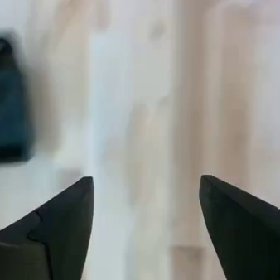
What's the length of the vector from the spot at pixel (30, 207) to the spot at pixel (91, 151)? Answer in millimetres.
91 mm.
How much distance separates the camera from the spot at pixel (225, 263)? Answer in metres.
0.09 m.
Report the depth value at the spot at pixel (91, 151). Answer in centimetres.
28 cm.
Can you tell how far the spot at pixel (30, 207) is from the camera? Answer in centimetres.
28 cm.
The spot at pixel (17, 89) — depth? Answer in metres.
0.26 m.
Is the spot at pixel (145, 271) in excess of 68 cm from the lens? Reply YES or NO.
NO.
